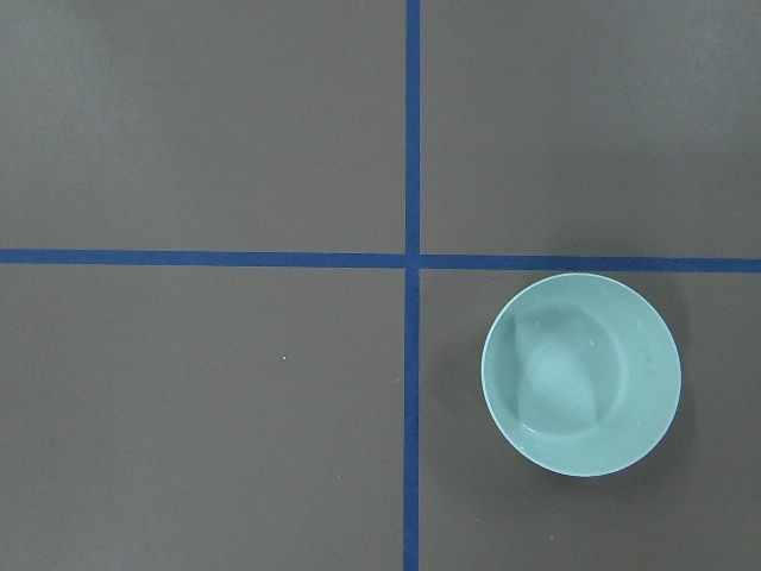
(1) What width must the gripper clear to close on the bowl?
a) 120 mm
b) 257 mm
Solution: a
(2) How far off is the bowl from whoever took this picture?
a) 374 mm
b) 735 mm
Solution: a
